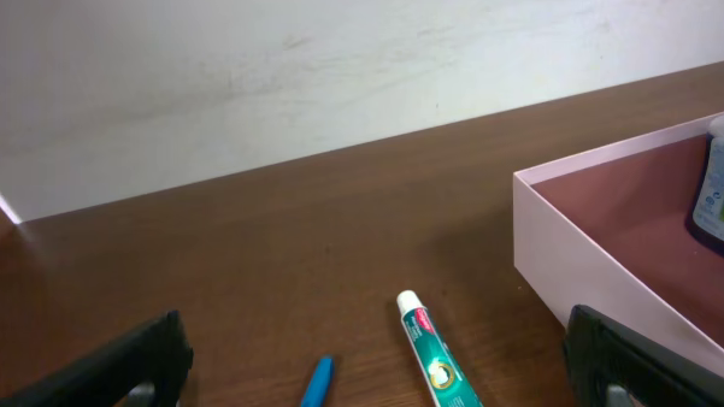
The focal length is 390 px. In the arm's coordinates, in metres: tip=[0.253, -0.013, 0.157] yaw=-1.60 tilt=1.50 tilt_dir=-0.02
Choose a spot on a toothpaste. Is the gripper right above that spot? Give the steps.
Toothpaste: pixel (457, 387)
Spot straight below the gripper: below the image
Error right in the image ≈ 0.020 m
Error up in the image ≈ 0.079 m
Image right, in the arm's axes = (cos(yaw), sin(yaw)) = (cos(-1.60), sin(-1.60)) = (-0.029, -1.000)
Image up, in the arm's axes = (-sin(yaw), cos(yaw)) = (1.000, -0.029)
Move = error right × image right + error up × image up = 0.020 × (-0.029, -1.000) + 0.079 × (1.000, -0.029) = (0.078, -0.022) m
Target = tip + move = (0.253, -0.013) + (0.078, -0.022) = (0.331, -0.035) m
Length of the move = √(0.078² + (-0.022)²) = 0.081 m
Lined up (within 0.02 m)? 0.081 ≥ 0.02, so no
